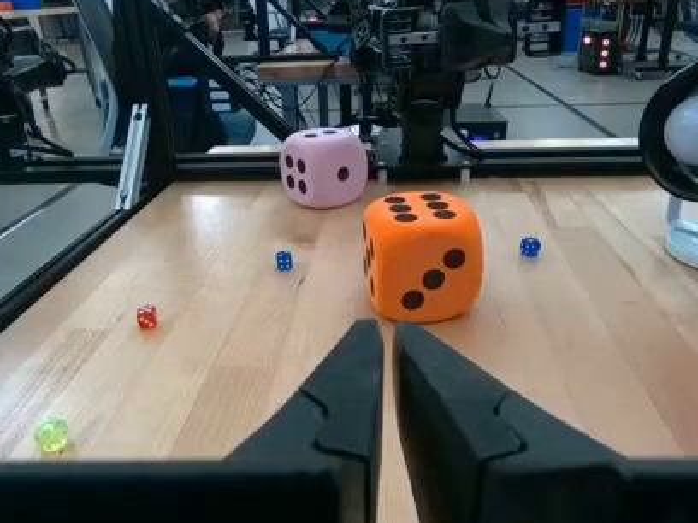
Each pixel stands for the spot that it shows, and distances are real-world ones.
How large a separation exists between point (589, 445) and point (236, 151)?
2.597 feet

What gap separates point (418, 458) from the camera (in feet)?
0.29

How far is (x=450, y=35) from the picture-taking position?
54.9 cm

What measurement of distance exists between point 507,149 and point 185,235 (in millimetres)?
449

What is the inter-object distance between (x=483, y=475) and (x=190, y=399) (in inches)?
12.70

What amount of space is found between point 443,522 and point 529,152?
74.6cm

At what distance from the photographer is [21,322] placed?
448 millimetres

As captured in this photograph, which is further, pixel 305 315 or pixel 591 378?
pixel 305 315

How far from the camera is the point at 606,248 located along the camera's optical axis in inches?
20.76

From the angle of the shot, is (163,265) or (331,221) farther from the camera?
(331,221)

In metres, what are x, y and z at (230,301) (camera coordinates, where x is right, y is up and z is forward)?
(-0.100, -0.033, 0.464)

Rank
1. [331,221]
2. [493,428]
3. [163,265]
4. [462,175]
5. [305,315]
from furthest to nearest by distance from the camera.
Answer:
1. [462,175]
2. [331,221]
3. [163,265]
4. [305,315]
5. [493,428]

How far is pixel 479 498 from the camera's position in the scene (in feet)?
0.21

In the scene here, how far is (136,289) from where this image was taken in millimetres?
489

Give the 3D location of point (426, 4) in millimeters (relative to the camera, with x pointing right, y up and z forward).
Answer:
(87, 290, 621)

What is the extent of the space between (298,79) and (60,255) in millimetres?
1509

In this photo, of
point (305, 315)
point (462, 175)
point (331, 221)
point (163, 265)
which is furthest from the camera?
point (462, 175)

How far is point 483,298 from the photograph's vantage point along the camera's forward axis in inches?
17.88

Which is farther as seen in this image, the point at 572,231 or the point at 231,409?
the point at 572,231

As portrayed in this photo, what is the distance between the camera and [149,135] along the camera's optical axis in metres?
0.73

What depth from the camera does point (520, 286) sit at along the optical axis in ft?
1.54

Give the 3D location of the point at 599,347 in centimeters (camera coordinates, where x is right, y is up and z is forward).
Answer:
(17.3, -6.0, 38.8)

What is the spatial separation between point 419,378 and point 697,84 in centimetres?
46.7
